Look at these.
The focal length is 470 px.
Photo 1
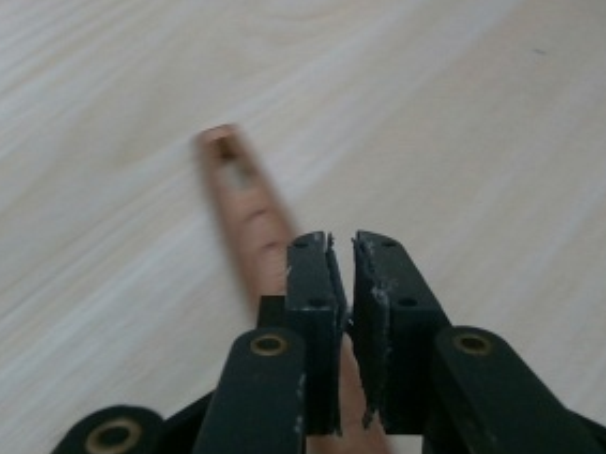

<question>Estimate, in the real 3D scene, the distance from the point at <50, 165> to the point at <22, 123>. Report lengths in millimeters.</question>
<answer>19 mm</answer>
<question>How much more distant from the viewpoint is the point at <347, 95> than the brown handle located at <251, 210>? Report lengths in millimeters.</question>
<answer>23 mm</answer>
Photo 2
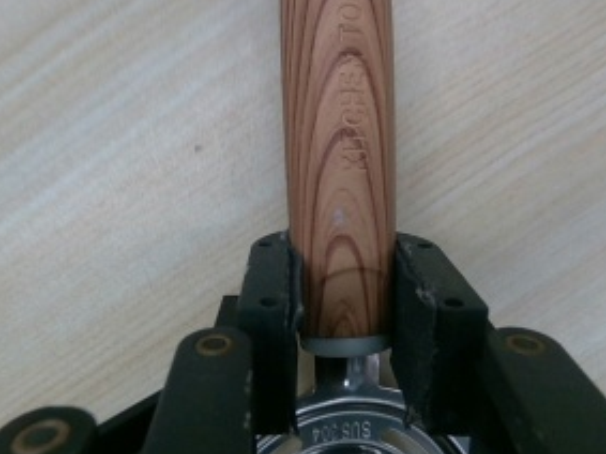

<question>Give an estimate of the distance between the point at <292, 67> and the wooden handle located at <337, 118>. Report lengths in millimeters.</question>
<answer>14 mm</answer>
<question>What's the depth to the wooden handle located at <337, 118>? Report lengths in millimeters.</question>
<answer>89 mm</answer>
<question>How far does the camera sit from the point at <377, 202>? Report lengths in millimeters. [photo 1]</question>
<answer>166 mm</answer>
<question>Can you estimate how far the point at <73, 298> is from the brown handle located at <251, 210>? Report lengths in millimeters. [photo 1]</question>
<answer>62 mm</answer>
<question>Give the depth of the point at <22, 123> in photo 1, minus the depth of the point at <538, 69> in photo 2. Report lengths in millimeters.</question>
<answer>31 mm</answer>
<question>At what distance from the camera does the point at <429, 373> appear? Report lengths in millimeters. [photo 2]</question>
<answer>76 mm</answer>
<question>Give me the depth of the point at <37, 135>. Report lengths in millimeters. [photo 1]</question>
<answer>159 mm</answer>
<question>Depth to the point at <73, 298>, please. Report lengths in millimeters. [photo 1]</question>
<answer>145 mm</answer>
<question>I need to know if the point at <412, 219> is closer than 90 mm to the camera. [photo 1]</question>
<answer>no</answer>
